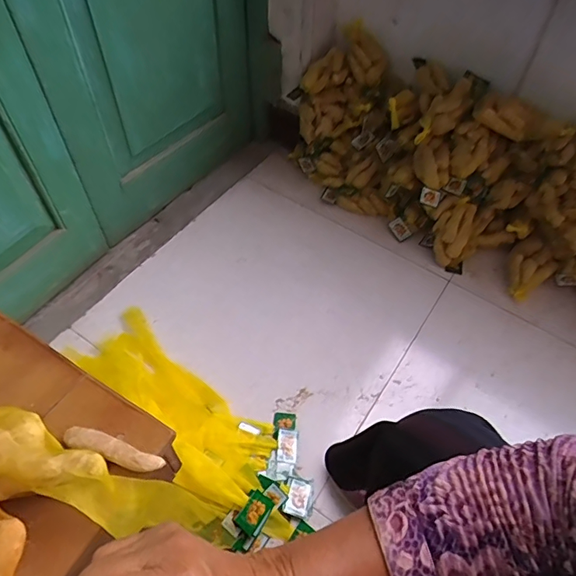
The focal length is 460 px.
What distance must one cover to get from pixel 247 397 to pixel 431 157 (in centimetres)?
76.9

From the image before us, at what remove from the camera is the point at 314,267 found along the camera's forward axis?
1.164 m

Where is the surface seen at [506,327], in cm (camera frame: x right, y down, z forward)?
(50.2, 9.1, 105.9)

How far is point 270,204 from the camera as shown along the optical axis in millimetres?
1332

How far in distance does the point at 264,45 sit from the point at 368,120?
1.437ft

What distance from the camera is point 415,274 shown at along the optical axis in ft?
3.778

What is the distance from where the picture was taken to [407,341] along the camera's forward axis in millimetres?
1030

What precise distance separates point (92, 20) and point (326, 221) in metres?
0.701

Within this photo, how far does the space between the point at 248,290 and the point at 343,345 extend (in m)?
0.271

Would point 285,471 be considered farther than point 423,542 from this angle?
Yes

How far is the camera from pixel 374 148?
1.345 metres

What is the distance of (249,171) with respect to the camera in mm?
1406

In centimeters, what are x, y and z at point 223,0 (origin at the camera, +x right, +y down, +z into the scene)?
(-18.4, -82.1, 132.2)

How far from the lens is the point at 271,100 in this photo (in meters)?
1.525

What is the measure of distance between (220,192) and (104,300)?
469 millimetres

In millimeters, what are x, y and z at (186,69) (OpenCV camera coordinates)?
(-268, -575, 1218)

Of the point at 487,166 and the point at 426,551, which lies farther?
the point at 487,166

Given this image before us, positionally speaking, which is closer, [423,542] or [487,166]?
[423,542]

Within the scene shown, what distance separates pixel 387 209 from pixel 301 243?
27.6 cm

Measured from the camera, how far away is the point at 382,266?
1.164 metres

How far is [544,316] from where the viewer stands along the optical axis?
1068mm

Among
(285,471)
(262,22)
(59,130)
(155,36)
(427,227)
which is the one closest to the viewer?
(285,471)

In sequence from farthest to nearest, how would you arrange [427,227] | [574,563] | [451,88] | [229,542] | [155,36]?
[451,88]
[427,227]
[155,36]
[229,542]
[574,563]
